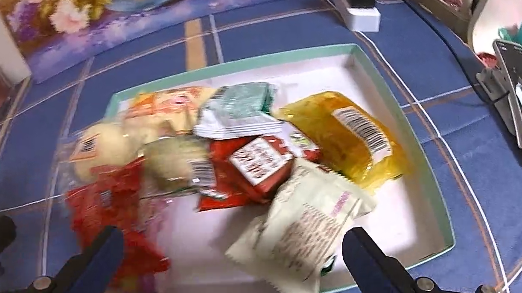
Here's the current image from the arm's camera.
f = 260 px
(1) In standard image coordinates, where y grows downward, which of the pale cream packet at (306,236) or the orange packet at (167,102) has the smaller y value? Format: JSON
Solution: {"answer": "the orange packet"}
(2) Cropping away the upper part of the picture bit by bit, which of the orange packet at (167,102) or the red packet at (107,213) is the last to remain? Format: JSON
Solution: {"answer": "the red packet"}
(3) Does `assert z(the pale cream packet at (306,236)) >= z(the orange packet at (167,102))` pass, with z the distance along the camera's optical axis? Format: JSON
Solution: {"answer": "no"}
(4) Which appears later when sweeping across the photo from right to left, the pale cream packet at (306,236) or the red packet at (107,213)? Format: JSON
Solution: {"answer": "the red packet"}
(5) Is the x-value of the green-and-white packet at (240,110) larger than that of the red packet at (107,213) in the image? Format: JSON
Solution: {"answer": "yes"}
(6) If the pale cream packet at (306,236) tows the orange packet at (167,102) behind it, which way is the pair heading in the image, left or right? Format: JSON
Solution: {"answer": "right"}
